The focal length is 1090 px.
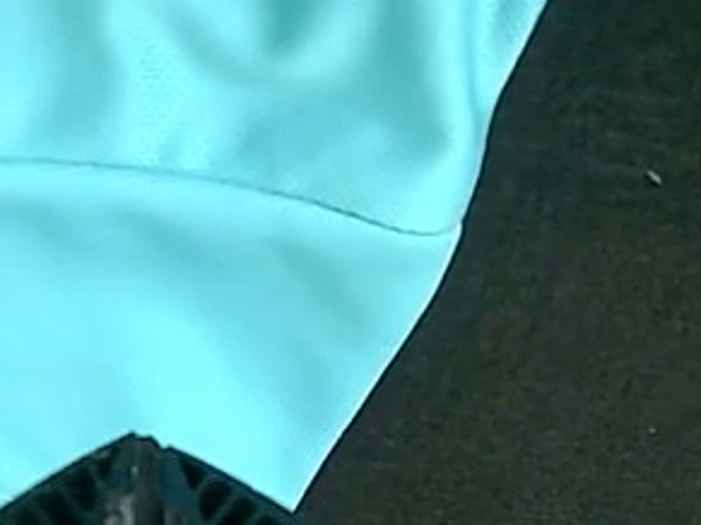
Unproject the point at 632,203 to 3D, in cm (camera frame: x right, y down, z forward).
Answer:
(5.1, -1.1, 21.0)

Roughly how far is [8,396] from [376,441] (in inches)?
2.95

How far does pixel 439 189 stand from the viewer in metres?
0.195

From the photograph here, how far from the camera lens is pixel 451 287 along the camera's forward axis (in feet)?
0.700

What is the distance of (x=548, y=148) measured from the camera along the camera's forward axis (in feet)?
0.671

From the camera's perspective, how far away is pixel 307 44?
0.186 m

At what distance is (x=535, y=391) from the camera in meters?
0.224

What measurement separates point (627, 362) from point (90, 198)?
0.109 metres

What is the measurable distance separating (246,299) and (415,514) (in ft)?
0.211

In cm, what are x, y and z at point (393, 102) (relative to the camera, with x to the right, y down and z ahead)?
(0.7, -2.7, 18.9)

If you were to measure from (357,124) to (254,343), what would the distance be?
4.6 centimetres

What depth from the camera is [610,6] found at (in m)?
0.196

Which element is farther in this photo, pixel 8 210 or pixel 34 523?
pixel 8 210

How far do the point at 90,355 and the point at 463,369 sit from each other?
2.89 inches

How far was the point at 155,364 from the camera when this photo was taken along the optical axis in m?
0.203

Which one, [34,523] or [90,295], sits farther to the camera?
[90,295]

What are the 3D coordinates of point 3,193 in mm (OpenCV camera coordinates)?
(-61, -12, 188)

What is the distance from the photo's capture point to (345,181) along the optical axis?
0.634ft

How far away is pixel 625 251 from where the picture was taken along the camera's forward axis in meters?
0.214
